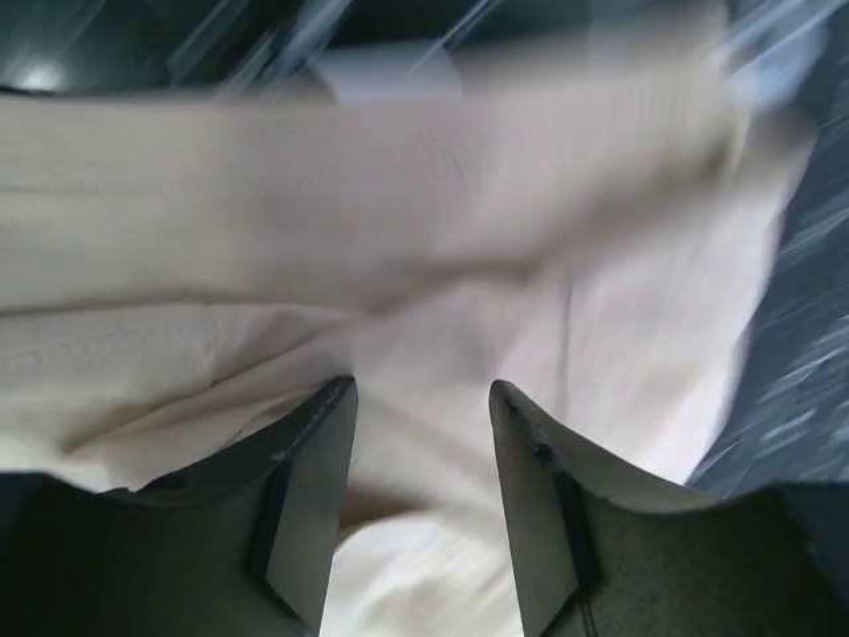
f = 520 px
Question: Does the TCP fall short of the tan cloth near x=438, y=266 after 0.01 m along its heading? Reply YES or NO.
Answer: YES

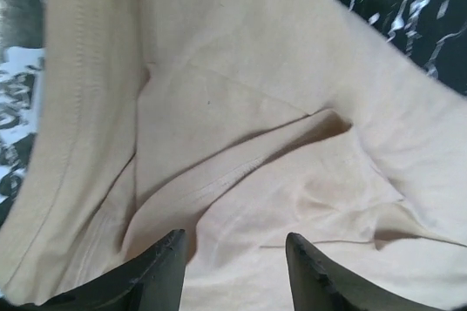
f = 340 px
Question: Does the TCP fall short of the tan t-shirt near x=309, y=160 after 0.2 m along its heading? Reply YES or NO.
Answer: NO

